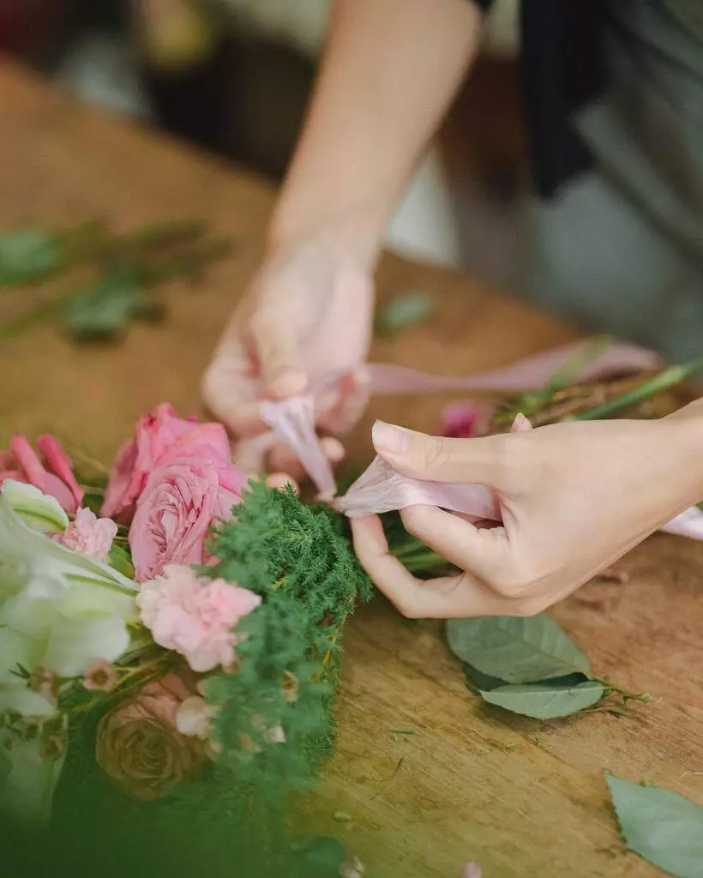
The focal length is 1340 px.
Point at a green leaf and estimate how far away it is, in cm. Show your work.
Pixel: (515, 648)
Edge pixels: (447, 635), (587, 660)
Apparent size = sqrt((587 - 447)^2 + (660 - 635)^2) = 142 px
True size: about 6.4 cm
Depth = focal length * true size / apparent size = 1340 * 6.4 / 142 = 60.4 cm
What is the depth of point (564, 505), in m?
0.54
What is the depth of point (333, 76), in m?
0.76
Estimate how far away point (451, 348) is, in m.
0.80
